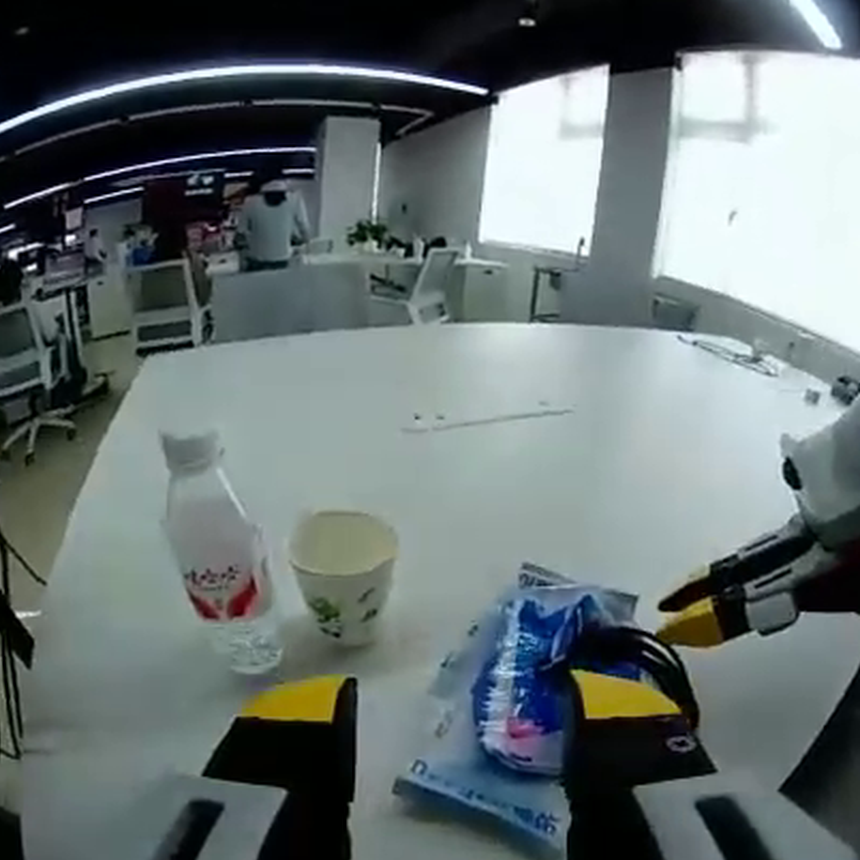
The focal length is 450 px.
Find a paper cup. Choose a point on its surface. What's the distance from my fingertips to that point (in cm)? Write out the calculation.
Where the fingertips would meet: pixel (451, 656), depth ~ 12.4 cm
Paper cup: pixel (339, 576), depth ~ 25.4 cm
Forward = object depth - fingertip depth = 25.4 - 12.4 = 13.0 cm
Right of the fingertips ~ -6.8 cm
Down from the fingertips ~ 0.5 cm
Straight-line distance = sqrt(forward**2 + right**2 + down**2) = sqrt(13.0**2 + (-6.8)**2 + 0.5**2) = 14.7 cm
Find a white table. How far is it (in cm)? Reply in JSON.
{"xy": [621, 435], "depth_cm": 65.7}
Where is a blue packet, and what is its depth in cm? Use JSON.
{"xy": [520, 689], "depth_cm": 26.1}
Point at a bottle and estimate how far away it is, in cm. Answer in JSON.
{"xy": [217, 576], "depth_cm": 21.4}
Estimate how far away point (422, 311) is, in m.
2.589
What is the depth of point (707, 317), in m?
2.381
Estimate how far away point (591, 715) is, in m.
0.080
